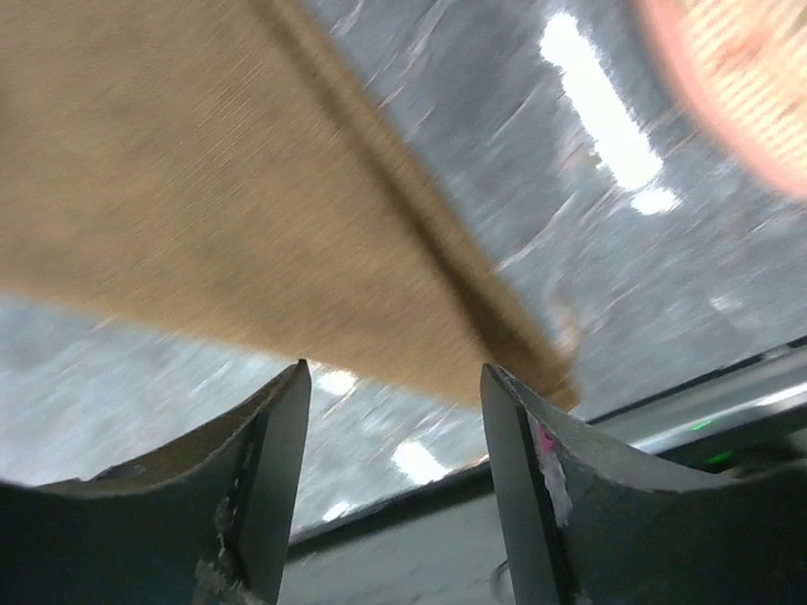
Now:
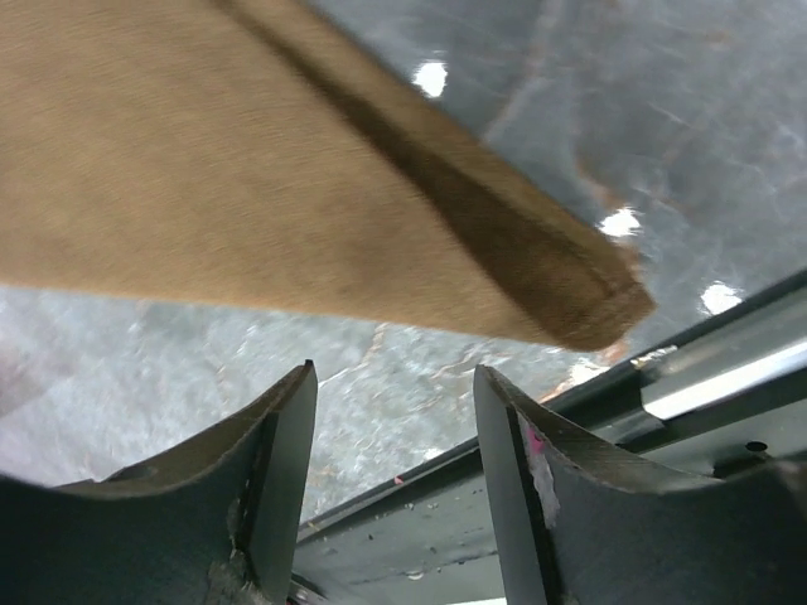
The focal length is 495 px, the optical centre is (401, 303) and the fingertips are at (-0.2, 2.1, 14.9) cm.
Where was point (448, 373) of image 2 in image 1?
[395, 437]
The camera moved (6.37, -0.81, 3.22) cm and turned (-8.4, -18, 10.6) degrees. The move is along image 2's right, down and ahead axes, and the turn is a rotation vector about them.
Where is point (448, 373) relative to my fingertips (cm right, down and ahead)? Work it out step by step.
In image 1: (395, 437)
Lens distortion: small
Without the rotation = (395, 437) rotated by (8.4, 18, -10.6) degrees = (572, 351)
Disparity in x = 572 - 448 = 124 px
Pixels from centre = 572 - 401 = 171 px
Depth = (focal length * move right - pixels from centre * move ahead) / disparity = (495 * 6.37 - 171 * 3.22) / 124 = (3153.15 - 550.62) / 124 = 2602.53 / 124 = 21.0 cm
Right of the camera = (x - centre x) * depth / focal length = (448 - 401) * 21.0 / 495 = 2.0 cm
Down from the camera = (y - centre y) * depth / focal length = (373 - 303) * 21.0 / 495 = 3.0 cm
From the fingertips = (right, down, depth) - fingertips = (2.0, 3.0, 21.0) - (-0.2, 2.1, 14.9) = (2.2, 0.9, 6.1) cm
Between the fingers? no
